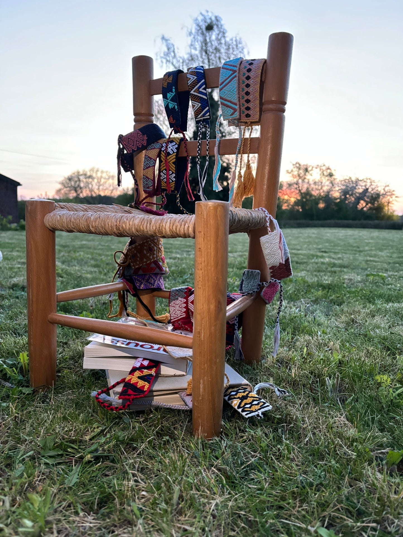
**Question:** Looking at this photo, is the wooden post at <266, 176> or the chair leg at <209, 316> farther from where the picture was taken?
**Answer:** I'd go with the wooden post.

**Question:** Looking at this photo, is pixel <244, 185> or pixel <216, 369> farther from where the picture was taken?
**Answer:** I'd go with pixel <244, 185>.

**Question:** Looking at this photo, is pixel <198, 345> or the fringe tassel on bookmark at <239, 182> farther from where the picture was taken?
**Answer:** I'd go with the fringe tassel on bookmark at <239, 182>.

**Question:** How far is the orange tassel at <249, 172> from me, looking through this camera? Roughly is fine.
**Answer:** 33 inches, roughly.

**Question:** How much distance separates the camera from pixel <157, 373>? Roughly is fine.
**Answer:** Estimated at 29 inches.

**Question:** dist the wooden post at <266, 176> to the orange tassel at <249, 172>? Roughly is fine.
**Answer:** approx 2 inches

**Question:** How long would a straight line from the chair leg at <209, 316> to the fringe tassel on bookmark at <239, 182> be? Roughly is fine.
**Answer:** The distance is about 13 inches.

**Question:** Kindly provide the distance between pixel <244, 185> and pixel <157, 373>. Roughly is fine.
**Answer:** Looks like 14 inches.

